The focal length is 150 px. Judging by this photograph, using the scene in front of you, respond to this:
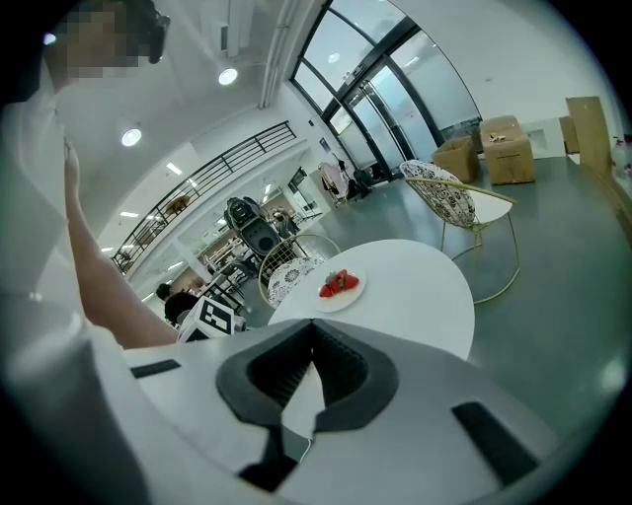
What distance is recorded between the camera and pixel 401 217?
2.126 meters

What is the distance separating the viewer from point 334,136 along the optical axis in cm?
396.0

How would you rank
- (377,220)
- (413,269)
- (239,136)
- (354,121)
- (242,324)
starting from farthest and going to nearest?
(239,136), (354,121), (377,220), (413,269), (242,324)

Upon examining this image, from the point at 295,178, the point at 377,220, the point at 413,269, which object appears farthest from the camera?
the point at 295,178

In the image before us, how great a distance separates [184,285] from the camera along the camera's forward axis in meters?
3.874

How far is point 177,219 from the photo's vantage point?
3.512 meters

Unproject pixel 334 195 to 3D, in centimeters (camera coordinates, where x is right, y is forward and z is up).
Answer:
(64.4, 475.2, 178.0)

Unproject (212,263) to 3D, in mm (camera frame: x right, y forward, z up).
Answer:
(-3171, 4116, -448)

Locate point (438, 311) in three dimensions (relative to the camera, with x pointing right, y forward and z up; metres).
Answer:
(0.188, 0.178, -0.094)

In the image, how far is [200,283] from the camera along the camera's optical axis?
7.281 feet

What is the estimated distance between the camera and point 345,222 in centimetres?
340.7

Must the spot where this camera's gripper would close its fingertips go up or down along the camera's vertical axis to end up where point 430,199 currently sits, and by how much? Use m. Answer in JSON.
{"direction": "up", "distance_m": 0.282}

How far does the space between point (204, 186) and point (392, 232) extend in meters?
5.137

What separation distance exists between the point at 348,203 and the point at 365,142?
1847 mm

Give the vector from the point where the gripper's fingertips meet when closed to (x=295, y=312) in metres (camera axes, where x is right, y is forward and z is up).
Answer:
(-0.047, 0.297, -0.125)

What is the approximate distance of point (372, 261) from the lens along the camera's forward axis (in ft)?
1.262

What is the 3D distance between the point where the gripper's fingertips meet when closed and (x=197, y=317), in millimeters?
152

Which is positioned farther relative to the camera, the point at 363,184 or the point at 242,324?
the point at 363,184

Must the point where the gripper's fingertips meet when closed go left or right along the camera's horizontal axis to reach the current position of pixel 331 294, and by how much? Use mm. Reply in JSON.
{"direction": "right", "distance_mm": 48}

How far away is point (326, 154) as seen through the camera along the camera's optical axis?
428.6cm

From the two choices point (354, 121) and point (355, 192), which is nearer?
point (354, 121)

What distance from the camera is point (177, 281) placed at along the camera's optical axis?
12.478 feet

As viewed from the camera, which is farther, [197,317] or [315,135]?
[315,135]

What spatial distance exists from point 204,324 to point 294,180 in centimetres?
581.5

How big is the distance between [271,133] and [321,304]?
226.99 inches

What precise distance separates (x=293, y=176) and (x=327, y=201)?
5.478 feet

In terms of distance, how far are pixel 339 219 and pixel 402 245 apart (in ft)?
11.659
